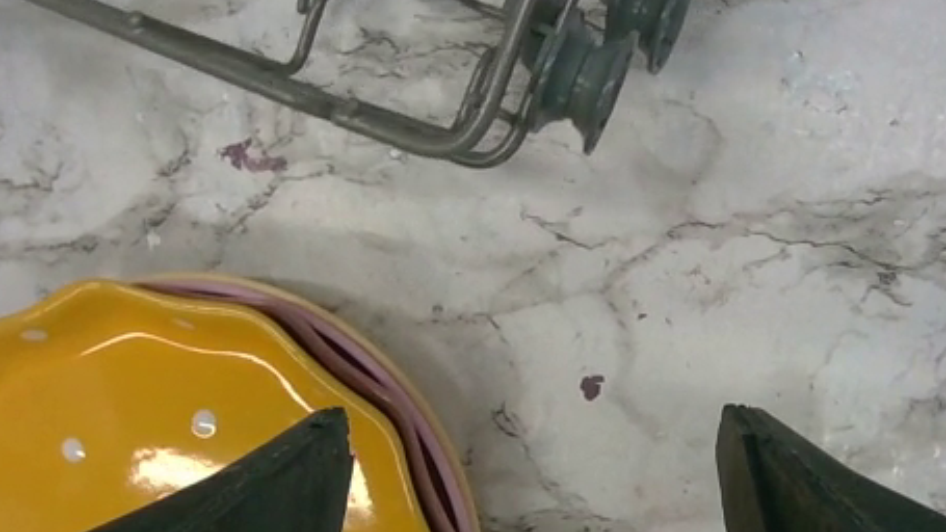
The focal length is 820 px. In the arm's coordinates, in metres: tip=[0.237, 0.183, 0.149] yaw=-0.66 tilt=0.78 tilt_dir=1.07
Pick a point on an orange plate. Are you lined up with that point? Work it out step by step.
Orange plate: at (61, 412)
Going straight down, the gripper lands at: (616, 342)
Error right in the image: about -0.173 m
Error up in the image: about -0.017 m
Image right, in the arm's axes = (cos(yaw), sin(yaw)) = (cos(-0.66), sin(-0.66)) = (0.790, -0.613)
Image up, in the arm's axes = (-sin(yaw), cos(yaw)) = (0.613, 0.790)
Move = error right * image right + error up * image up = -0.173 * (0.790, -0.613) + (-0.017) * (0.613, 0.790) = (-0.147, 0.093) m
Target = tip + move = (0.237, 0.183) + (-0.147, 0.093) = (0.090, 0.276) m
Distance to move = sqrt((-0.147)^2 + 0.093^2) = 0.174 m
Lined up (within 0.02 m)? 0.174 >= 0.02, so no
